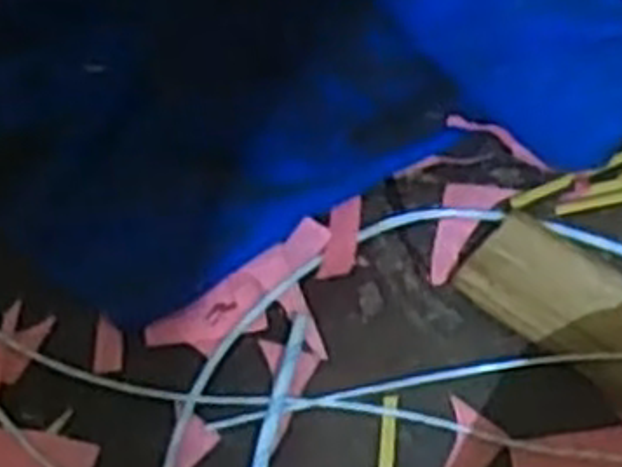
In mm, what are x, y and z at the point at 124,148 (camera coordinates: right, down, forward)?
(-79, -36, 530)

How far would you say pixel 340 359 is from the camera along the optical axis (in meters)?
0.47

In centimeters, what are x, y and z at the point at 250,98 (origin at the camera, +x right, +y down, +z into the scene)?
(-2.6, -5.9, 53.5)

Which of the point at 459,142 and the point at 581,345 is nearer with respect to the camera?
the point at 581,345

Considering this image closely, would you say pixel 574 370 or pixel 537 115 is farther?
pixel 537 115

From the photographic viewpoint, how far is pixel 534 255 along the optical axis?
18.79 inches

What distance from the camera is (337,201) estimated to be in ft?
1.68

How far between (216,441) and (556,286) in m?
0.14

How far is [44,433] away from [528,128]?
226 mm

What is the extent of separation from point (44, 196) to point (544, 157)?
0.21 meters

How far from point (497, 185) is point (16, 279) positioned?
0.20m

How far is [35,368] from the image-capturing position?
1.574 ft

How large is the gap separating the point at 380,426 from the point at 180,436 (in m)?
0.07

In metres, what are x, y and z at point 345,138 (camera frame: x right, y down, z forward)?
(0.015, -0.040, 0.519)

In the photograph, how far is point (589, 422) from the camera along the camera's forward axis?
17.47 inches

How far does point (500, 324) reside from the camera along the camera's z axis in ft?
1.54

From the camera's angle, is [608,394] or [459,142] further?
[459,142]

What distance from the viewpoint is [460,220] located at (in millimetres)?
507

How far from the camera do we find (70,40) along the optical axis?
57.7 cm

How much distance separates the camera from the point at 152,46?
1.858 ft

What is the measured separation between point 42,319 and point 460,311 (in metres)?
0.16
